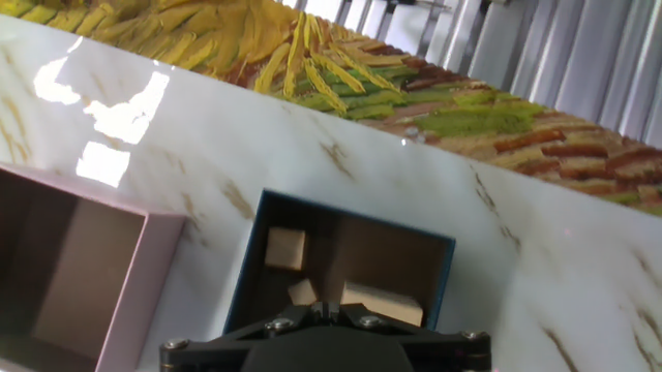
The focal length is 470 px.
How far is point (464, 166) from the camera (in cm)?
40.9
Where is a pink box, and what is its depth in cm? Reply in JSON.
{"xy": [88, 242], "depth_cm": 42.5}
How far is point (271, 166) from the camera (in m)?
0.42
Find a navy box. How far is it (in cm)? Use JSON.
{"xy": [366, 251], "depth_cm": 40.7}
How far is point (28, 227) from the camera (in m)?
0.43
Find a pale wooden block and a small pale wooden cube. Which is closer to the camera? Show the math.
Pale wooden block: at (398, 306), depth ≈ 34.2 cm
Small pale wooden cube: at (286, 243), depth ≈ 38.4 cm
Depths: 34.2 < 38.4
Closer: pale wooden block
